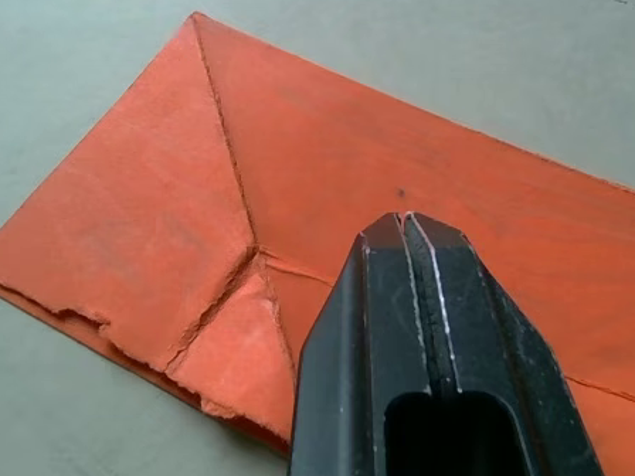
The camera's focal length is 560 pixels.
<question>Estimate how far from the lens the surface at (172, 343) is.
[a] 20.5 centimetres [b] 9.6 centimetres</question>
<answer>[b]</answer>
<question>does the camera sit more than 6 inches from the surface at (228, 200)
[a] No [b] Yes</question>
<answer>[a]</answer>
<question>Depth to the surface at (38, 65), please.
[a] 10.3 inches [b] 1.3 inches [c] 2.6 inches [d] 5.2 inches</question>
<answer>[d]</answer>
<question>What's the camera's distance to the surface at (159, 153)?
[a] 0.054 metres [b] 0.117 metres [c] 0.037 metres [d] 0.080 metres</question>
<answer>[b]</answer>
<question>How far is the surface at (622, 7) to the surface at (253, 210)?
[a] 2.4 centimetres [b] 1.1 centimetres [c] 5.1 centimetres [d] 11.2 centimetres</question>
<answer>[d]</answer>
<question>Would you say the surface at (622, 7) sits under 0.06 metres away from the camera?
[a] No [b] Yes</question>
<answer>[a]</answer>
